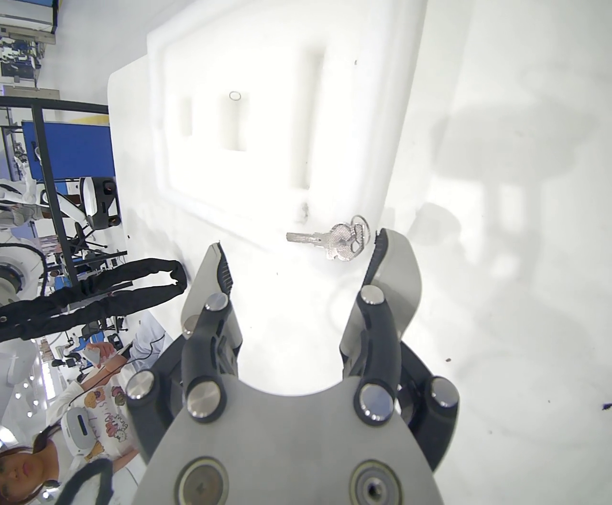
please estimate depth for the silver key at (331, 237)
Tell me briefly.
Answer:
Approximately 15.1 centimetres.
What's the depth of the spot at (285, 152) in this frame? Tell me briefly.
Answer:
That's 17.9 centimetres.
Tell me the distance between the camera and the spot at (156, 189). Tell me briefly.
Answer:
Around 43.8 centimetres.
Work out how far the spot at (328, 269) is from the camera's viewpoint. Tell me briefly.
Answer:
Looks like 21.6 centimetres.
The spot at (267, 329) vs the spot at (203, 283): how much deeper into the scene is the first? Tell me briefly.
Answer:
The gap is 19.8 centimetres.
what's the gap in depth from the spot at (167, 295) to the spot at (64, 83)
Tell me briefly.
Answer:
336.8 centimetres, approximately.
